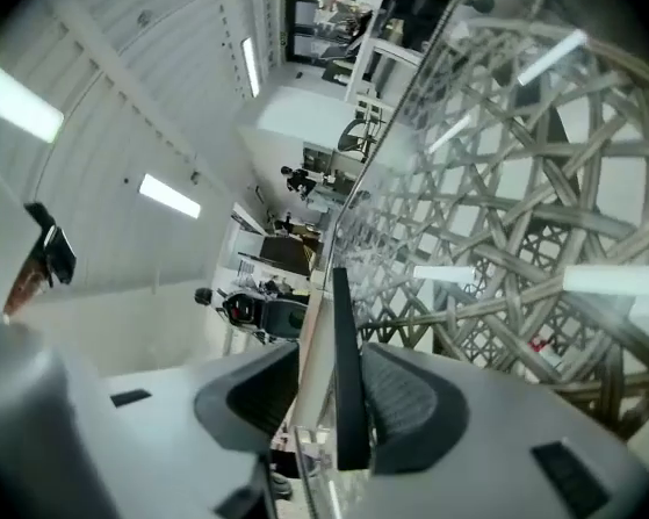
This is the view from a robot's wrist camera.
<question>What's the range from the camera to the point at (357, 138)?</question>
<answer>Looks like 205.1 cm.</answer>
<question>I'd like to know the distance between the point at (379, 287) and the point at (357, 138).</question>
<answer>It comes to 251.7 cm.</answer>
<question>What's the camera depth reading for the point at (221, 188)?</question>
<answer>Maybe 313.3 cm.</answer>
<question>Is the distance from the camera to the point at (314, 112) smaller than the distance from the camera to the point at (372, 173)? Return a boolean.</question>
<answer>False</answer>
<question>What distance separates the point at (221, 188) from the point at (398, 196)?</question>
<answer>Estimated: 392.1 cm.</answer>
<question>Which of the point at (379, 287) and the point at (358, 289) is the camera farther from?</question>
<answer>The point at (358, 289) is more distant.</answer>
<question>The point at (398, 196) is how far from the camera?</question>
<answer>The camera is 20.8 cm from the point at (398, 196).</answer>
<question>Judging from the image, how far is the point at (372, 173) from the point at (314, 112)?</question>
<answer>That's roughly 396.8 cm.</answer>
